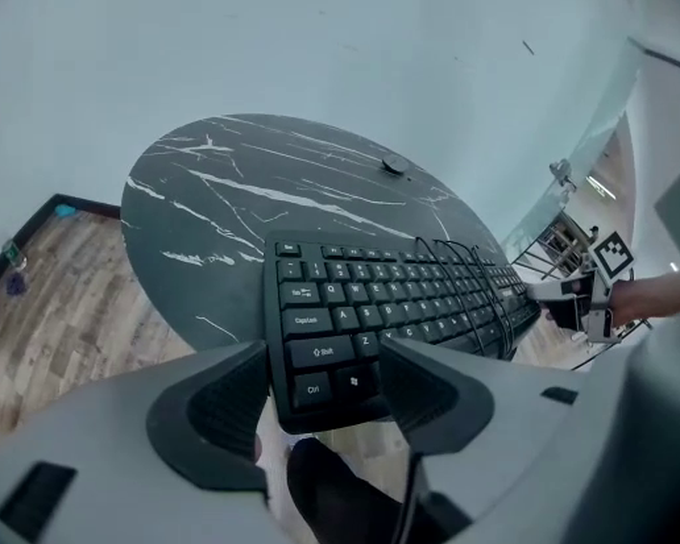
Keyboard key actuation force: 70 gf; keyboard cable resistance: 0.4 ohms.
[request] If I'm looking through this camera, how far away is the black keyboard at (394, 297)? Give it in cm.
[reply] about 13.2 cm
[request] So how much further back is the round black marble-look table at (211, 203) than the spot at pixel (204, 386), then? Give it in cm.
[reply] about 13.8 cm
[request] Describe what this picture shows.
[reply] A gripper with two dark-tipped jaws is at a black computer keyboard by a round dark table with white marble-like veins, while a person's hand with another device is at the keyboard's far end.
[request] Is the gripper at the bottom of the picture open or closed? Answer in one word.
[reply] Open
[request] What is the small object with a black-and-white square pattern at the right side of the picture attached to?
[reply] A hand-held gripper device
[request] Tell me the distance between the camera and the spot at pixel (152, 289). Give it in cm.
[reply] about 11.4 cm
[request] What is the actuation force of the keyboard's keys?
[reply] 70 gf
